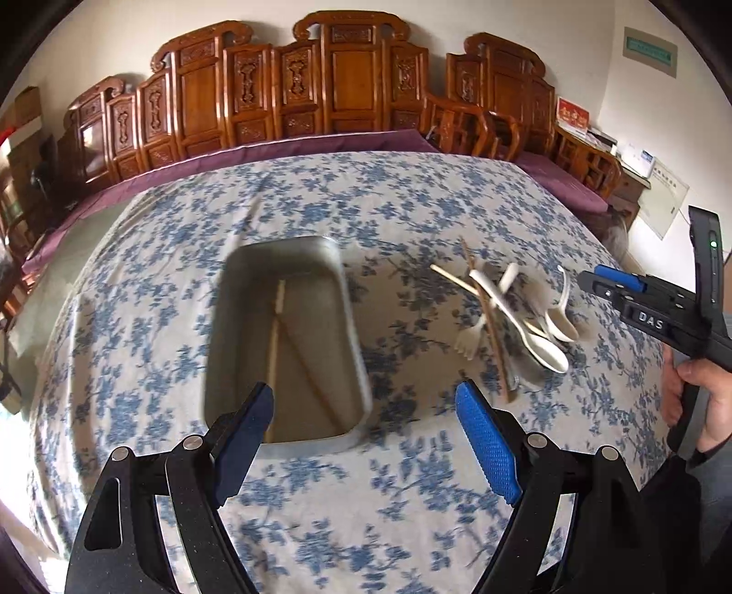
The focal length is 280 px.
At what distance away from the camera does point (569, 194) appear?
81.6cm

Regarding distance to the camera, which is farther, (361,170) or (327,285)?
(361,170)

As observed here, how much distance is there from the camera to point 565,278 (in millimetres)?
320

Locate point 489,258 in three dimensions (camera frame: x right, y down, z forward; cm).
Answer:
(17.5, -7.4, 36.6)

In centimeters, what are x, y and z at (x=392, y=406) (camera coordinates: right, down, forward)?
(2.3, 8.2, 23.3)

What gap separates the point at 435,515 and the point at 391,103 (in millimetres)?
1381

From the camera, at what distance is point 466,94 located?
100.8 cm

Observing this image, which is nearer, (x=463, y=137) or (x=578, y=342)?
(x=578, y=342)

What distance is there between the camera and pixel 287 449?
17.1cm

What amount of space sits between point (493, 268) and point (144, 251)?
1.811ft

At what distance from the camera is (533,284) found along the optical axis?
339 mm

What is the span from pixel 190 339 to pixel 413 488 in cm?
26.5

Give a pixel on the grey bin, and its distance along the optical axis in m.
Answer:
(284, 338), 0.271 m

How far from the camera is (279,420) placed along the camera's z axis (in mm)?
220

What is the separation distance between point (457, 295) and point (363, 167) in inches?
14.90

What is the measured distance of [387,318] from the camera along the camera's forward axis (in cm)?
29.3

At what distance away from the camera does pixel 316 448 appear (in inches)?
7.03

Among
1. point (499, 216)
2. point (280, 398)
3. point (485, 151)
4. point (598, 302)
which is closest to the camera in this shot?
point (280, 398)
